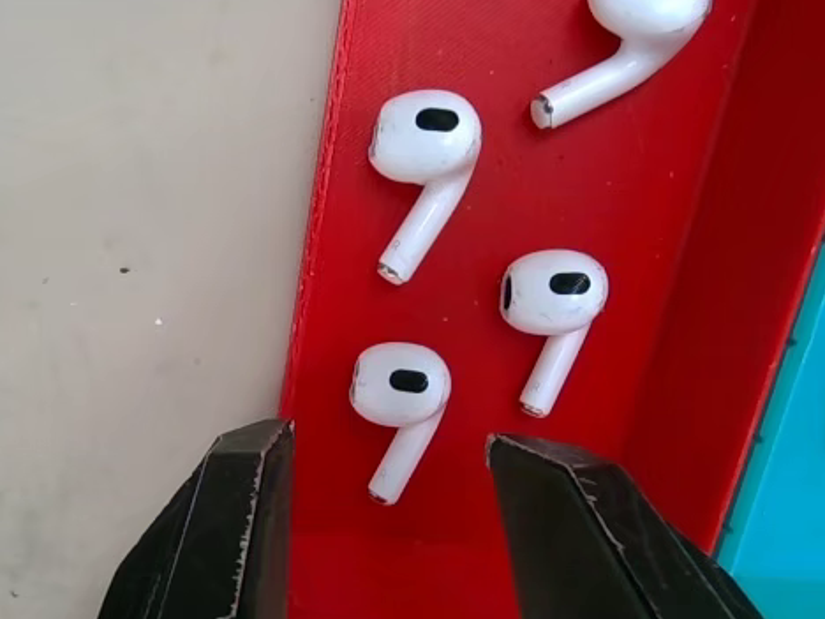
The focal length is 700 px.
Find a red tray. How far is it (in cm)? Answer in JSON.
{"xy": [698, 182], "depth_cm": 12.6}
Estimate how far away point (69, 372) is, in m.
0.128
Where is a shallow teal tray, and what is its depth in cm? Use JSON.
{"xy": [820, 526], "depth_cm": 14.9}
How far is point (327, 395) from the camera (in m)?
0.130
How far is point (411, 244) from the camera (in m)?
0.119
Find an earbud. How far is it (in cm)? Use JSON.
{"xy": [429, 129], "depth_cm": 10.7}
